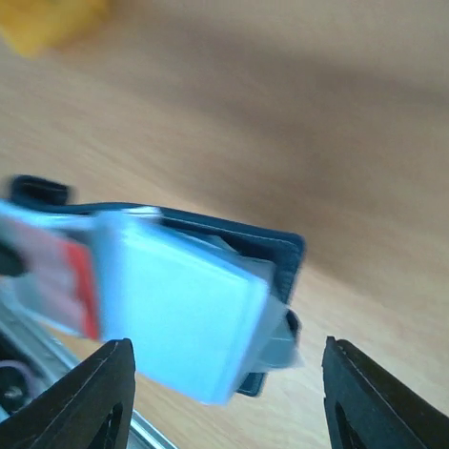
**To avoid the card holder located at (34, 193), does the gripper go right or left?**
Right.

**In the image, which vertical direction moves the gripper away from the yellow bin located at (32, 26)?**
Down.

**Does moving the yellow bin located at (32, 26) to where the card holder located at (34, 193) is mean moving it farther from the camera or closer to the camera?**
Closer.

**Which sideways direction, as seen in the image, moves the gripper away from the yellow bin located at (32, 26)?**
Right.

**To get the card holder located at (34, 193) to the yellow bin located at (32, 26), which way does it have to go in the frame: down or up?**
Up.

